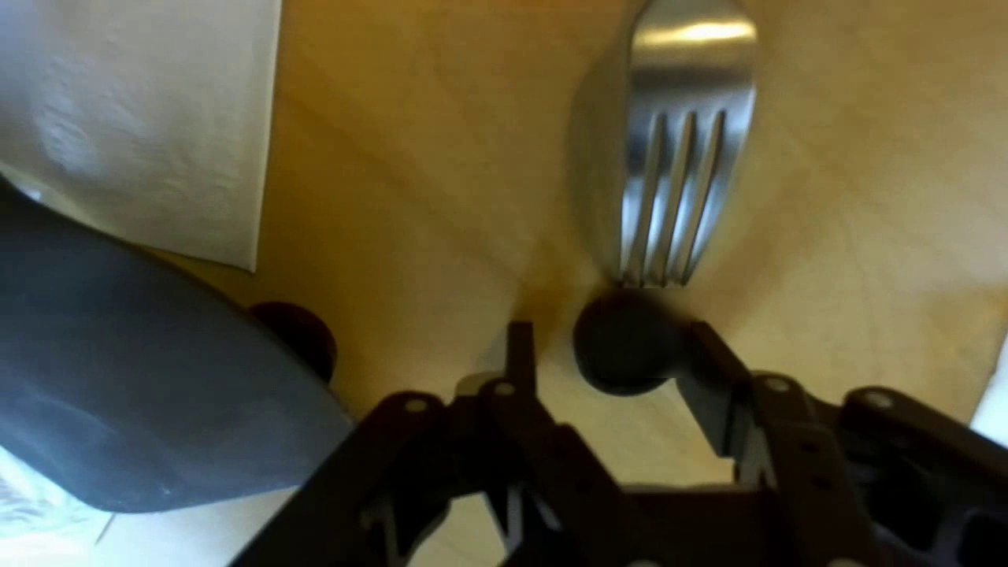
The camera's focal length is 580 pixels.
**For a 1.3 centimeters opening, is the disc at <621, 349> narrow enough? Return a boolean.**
false

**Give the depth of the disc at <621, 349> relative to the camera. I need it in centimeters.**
15.9 centimeters, roughly.

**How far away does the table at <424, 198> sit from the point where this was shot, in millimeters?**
148 millimeters or so.

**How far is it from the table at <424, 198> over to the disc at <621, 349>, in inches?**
Best guess: 2.6 inches.

